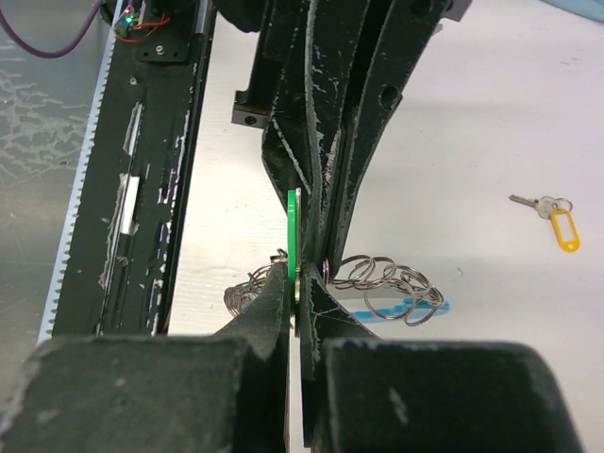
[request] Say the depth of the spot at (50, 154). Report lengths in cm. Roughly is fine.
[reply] 45 cm
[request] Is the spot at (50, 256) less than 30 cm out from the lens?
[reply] no
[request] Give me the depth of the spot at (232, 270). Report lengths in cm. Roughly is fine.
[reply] 40 cm
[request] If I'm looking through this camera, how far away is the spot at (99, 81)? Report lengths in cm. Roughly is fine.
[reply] 47 cm
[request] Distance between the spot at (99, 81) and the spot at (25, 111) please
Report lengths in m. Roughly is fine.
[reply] 0.10 m
